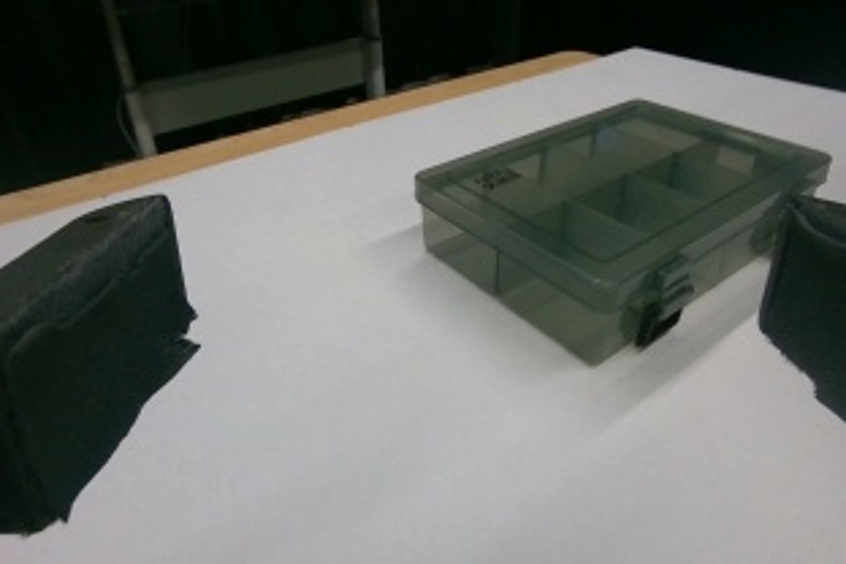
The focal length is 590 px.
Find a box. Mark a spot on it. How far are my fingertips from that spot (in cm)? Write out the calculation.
Where the fingertips would meet: pixel (486, 249), depth ≈ 11.2 cm
Box: pixel (600, 218), depth ≈ 28.3 cm
Forward = object depth - fingertip depth = 28.3 - 11.2 = 17.1 cm
Right of the fingertips ≈ 7.0 cm
Down from the fingertips ≈ -1.2 cm
Straight-line distance = √(forward² + right² + down²) = √(17.1² + 7.0² + (-1.2)²) = 18.5 cm
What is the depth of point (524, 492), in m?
0.20
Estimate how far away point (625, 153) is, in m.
0.38
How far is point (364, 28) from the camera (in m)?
1.87
